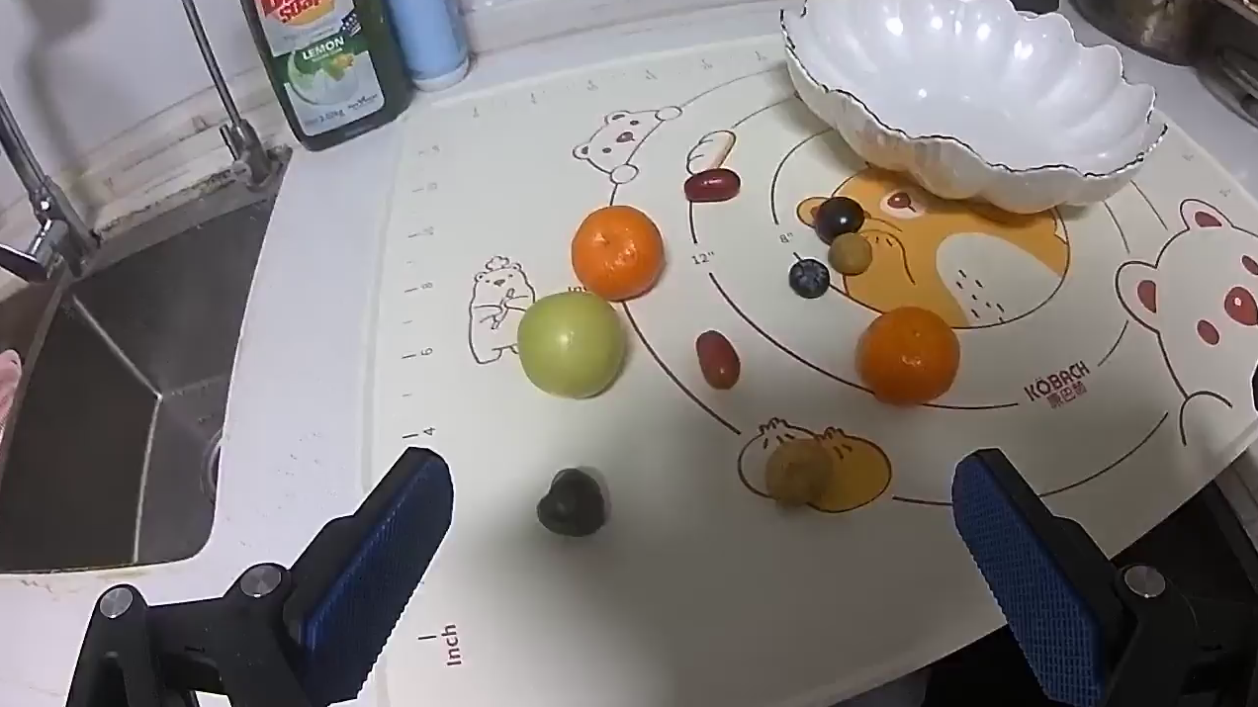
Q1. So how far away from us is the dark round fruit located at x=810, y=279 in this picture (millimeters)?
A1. around 311 millimeters

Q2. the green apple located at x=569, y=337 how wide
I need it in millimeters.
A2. around 47 millimeters

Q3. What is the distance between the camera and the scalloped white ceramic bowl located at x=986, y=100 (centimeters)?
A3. around 44.8 centimeters

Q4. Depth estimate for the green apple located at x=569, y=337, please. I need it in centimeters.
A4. around 25.4 centimeters

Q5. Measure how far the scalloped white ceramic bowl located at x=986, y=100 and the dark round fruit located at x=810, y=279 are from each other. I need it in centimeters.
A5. around 26.9 centimeters

